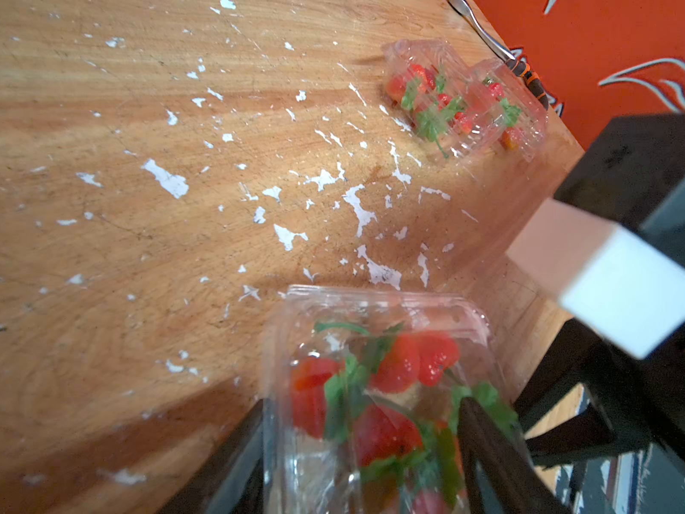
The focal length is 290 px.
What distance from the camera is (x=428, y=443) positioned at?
0.101m

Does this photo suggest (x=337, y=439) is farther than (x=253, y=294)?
No

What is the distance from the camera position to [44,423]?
0.283 feet

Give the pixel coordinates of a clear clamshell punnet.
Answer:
(386, 307)

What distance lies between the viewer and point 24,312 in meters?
0.093

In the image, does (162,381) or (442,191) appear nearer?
(162,381)

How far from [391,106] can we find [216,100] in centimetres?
13.7

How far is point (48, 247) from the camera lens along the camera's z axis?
0.333ft

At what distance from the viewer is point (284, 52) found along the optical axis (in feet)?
0.646

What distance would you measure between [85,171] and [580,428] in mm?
239

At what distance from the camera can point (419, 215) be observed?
193 millimetres

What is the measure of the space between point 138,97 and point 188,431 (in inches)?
5.22

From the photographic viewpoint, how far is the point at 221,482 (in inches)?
2.77

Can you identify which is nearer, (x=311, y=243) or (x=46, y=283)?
(x=46, y=283)

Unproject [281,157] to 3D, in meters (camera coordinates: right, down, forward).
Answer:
(-0.033, -0.051, 0.160)

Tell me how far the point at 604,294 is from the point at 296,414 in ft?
0.314

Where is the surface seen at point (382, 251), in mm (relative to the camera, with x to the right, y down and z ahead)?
(24, -3, 165)

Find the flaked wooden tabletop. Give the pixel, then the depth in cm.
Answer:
[128,222], 11.4 cm

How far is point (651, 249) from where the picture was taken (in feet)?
0.216
